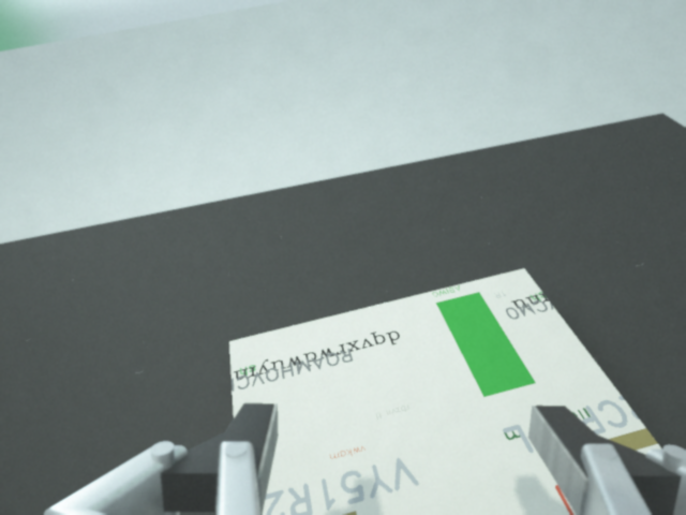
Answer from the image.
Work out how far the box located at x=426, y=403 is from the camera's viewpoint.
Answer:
27 cm, roughly.
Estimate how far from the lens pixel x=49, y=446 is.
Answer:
The camera is 30 cm from pixel x=49, y=446.
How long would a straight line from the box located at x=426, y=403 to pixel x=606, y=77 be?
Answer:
I'd say 261 cm.
